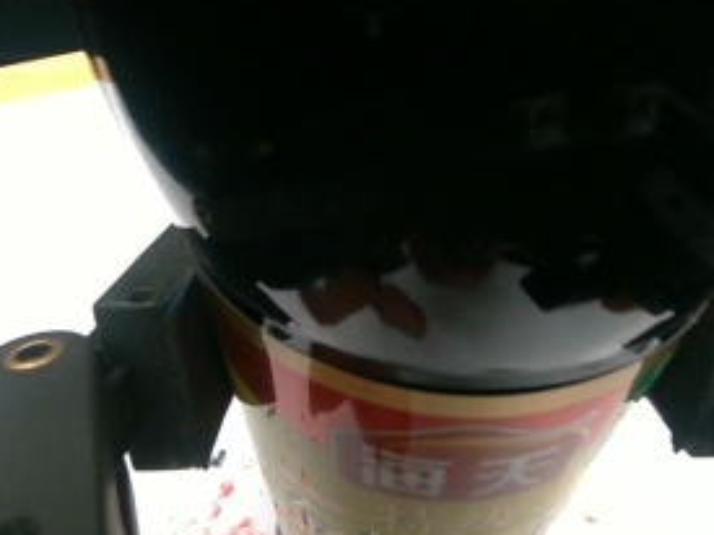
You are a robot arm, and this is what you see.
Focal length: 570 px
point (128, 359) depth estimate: 80 millimetres
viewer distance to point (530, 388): 66 millimetres
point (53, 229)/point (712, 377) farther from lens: Point (53, 229)
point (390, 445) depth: 74 millimetres
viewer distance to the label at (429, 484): 78 millimetres
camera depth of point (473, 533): 88 millimetres
